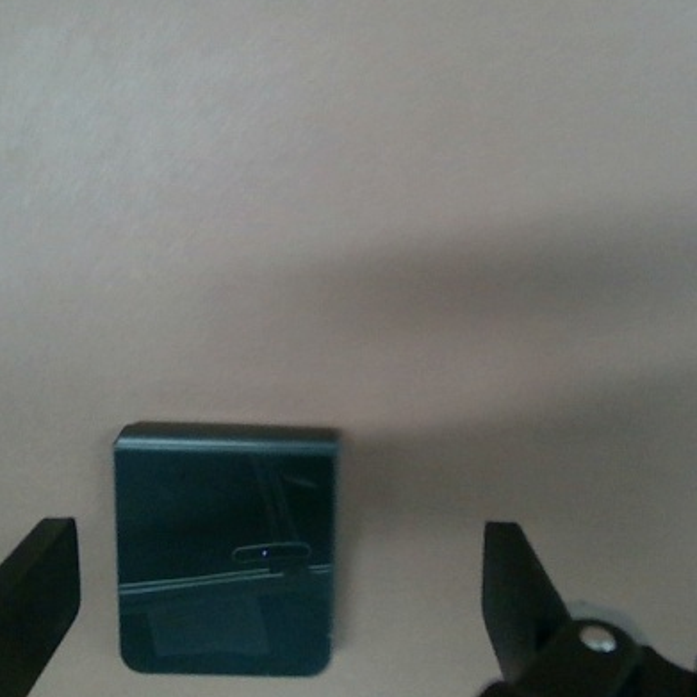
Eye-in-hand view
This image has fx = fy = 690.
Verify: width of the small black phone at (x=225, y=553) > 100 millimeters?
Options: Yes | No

No

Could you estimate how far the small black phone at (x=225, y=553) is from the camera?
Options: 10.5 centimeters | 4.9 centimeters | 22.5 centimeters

22.5 centimeters

